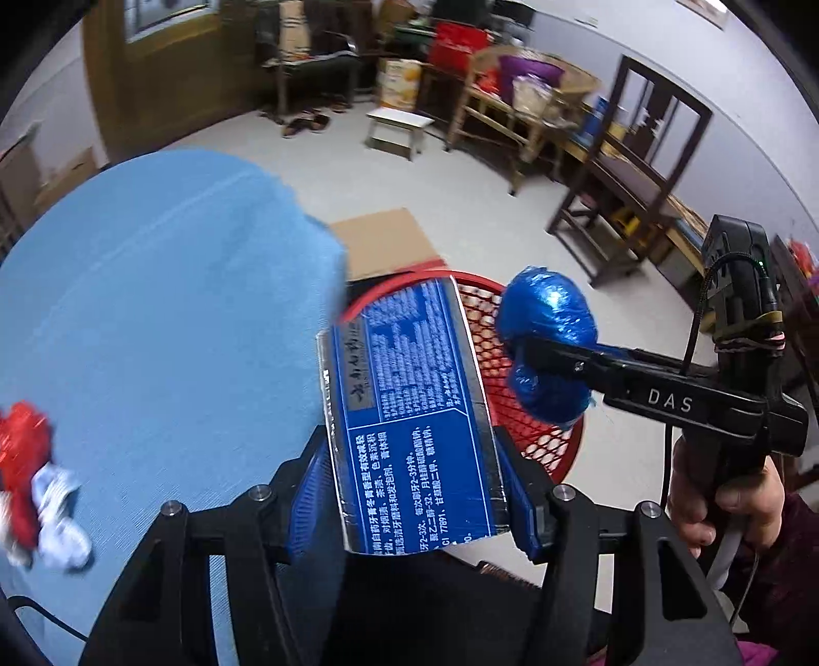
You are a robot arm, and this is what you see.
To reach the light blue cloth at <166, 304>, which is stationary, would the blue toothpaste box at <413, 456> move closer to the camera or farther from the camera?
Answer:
Farther
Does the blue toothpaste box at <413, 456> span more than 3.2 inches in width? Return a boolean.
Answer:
False
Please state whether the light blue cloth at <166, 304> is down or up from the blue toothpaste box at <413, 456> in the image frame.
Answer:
Up
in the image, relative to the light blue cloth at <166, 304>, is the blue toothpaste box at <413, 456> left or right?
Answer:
Right
